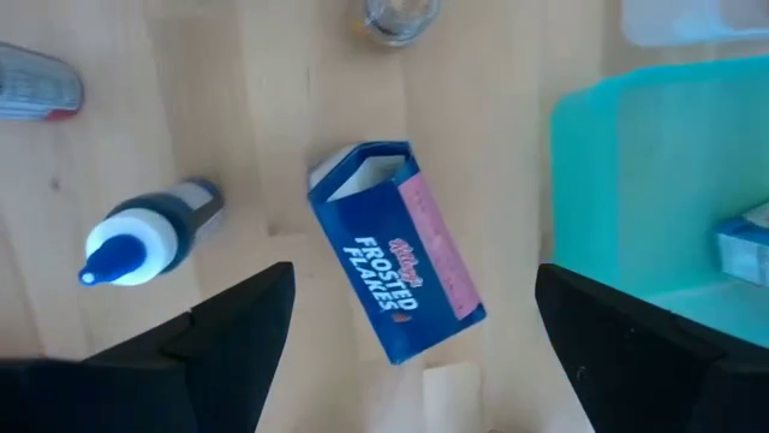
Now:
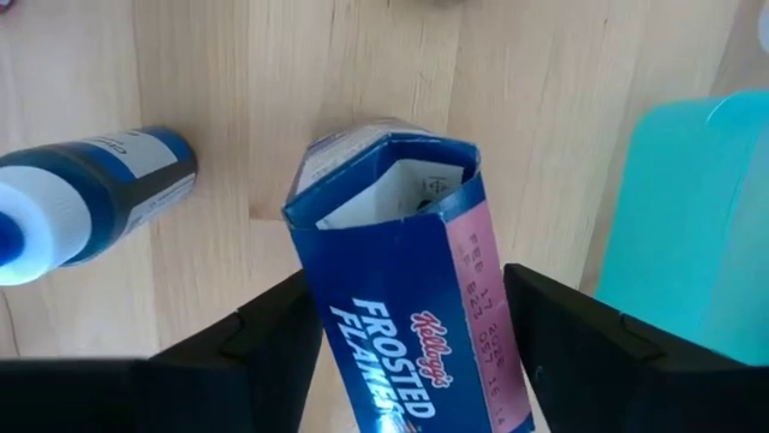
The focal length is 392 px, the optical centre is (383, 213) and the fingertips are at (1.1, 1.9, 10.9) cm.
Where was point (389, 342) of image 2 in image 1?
[380, 262]
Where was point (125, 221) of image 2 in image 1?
[193, 241]
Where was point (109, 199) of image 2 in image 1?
[184, 225]
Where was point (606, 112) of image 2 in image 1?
[525, 110]
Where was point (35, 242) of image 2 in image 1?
[152, 254]
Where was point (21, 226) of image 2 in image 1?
[143, 244]
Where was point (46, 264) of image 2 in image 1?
[158, 267]
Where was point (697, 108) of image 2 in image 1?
[584, 94]
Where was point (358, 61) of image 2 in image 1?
[331, 104]
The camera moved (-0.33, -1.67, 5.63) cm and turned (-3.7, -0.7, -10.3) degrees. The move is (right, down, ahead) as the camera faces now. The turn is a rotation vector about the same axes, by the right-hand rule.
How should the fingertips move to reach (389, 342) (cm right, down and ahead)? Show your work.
Same point in image 1: (380, 262)
Lens distortion: small
Without the rotation = (380, 262) rotated by (3.7, 0.7, 10.3) degrees = (378, 236)
Shift in y = 236 - 342 = -106 px
Pixels from centre = 236 - 213 = 23 px
Depth = (focal length * move down - pixels from centre * move ahead) / shift = (392 * (-1.67) - 23 * 5.63) / (-106) = (-654.64 - 129.49) / (-106) = -784.13 / (-106) = 7.4 cm
Right of the camera = (x - centre x) * depth / focal length = (389 - 383) * 7.4 / 392 = 0.1 cm
Down from the camera = (y - centre y) * depth / focal length = (342 - 213) * 7.4 / 392 = 2.4 cm
Offset = (right, down, depth) - fingertips = (0.1, 2.4, 7.4) - (1.1, 1.9, 10.9) = (-1.0, 0.5, -3.5) cm
Would the fingertips close on that exact spot? maybe
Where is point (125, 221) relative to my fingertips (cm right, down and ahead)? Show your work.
Same point in image 1: (193, 241)
Lens distortion: small
Without the rotation = (193, 241) rotated by (3.7, 0.7, 10.3) degrees = (199, 182)
Shift in x = 199 - 125 = 74 px
Pixels from centre = 199 - 383 = -184 px
Depth = (focal length * move right - pixels from centre * move ahead) / shift = (392 * (-0.33) - (-184) * 5.63) / 74 = (-129.36 - (-1035.92)) / 74 = 906.56 / 74 = 12.3 cm
Right of the camera = (x - centre x) * depth / focal length = (125 - 383) * 12.3 / 392 = -8.1 cm
Down from the camera = (y - centre y) * depth / focal length = (221 - 213) * 12.3 / 392 = 0.3 cm
Offset = (right, down, depth) - fingertips = (-8.1, 0.3, 12.3) - (1.1, 1.9, 10.9) = (-9.2, -1.6, 1.4) cm
Would the fingertips close on that exact spot? no
